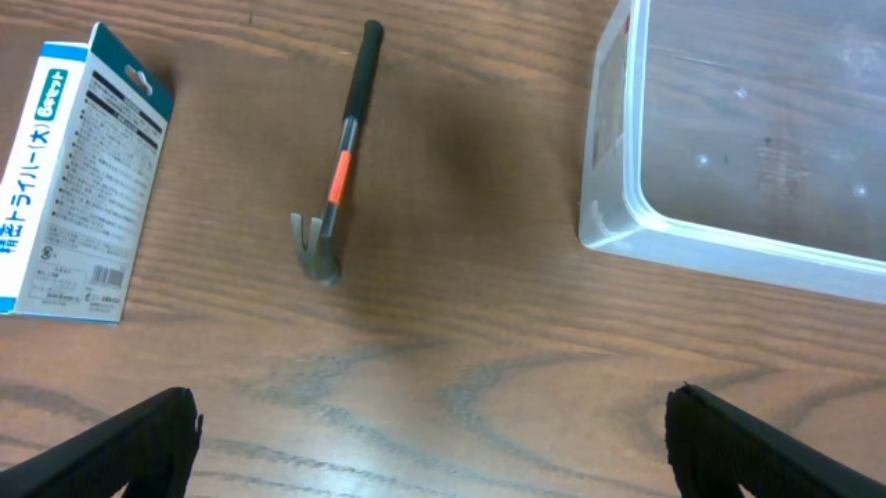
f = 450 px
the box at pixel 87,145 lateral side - left
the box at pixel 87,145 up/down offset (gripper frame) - up by 2.0 cm
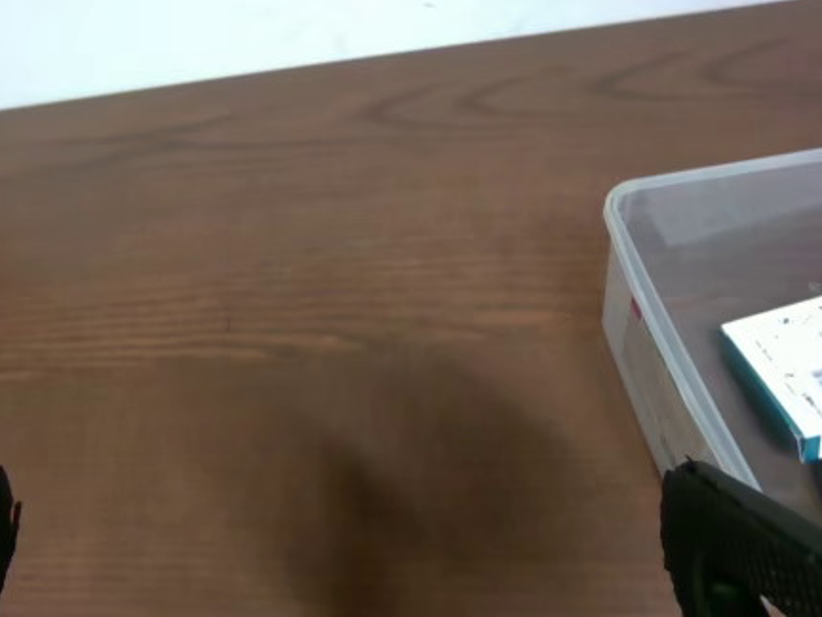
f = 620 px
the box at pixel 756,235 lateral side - right
